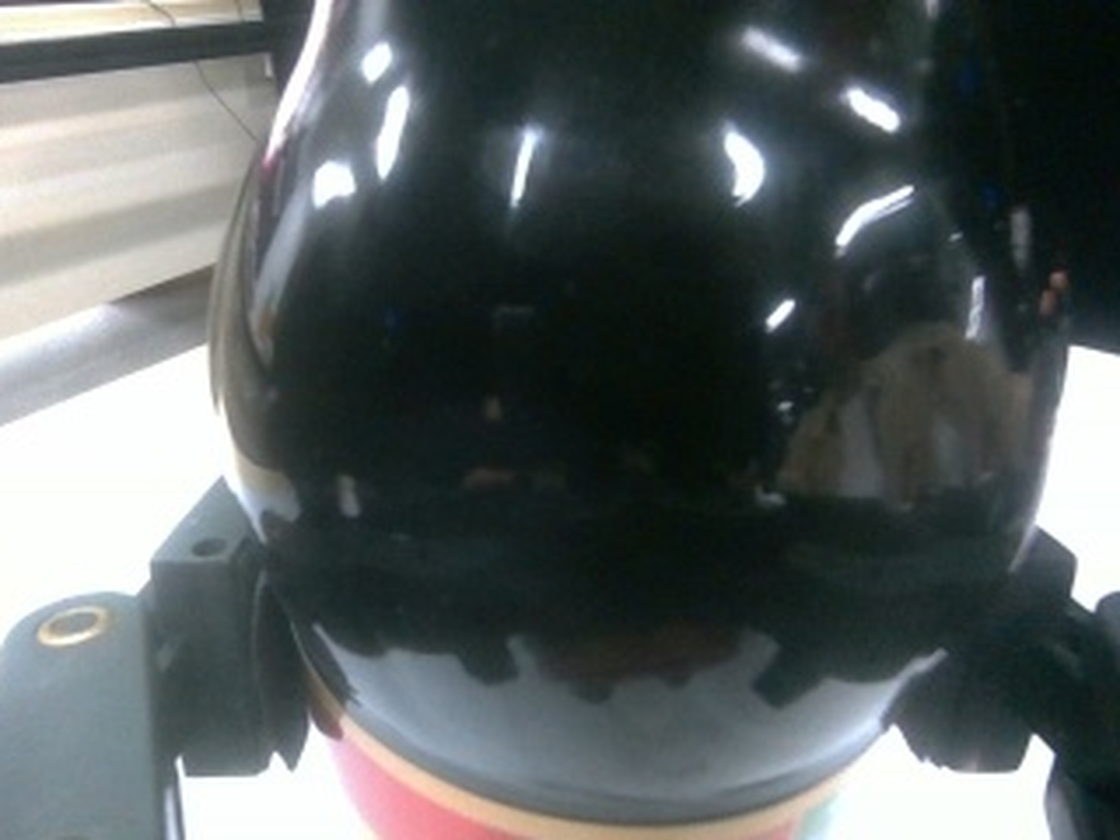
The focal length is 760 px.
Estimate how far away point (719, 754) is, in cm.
6.3
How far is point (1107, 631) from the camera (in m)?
0.065
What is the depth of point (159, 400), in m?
0.383
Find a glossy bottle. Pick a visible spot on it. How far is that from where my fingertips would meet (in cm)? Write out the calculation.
Where the fingertips would meet: pixel (565, 470), depth ~ 11.4 cm
Glossy bottle: pixel (638, 341), depth ~ 4.8 cm
Ahead = object depth - fingertip depth = 4.8 - 11.4 = -6.6 cm
Right of the fingertips ~ -0.1 cm
Down from the fingertips ~ -1.2 cm
Distance = sqrt(ahead**2 + right**2 + down**2) = sqrt((-6.6)**2 + (-0.1)**2 + (-1.2)**2) = 6.7 cm
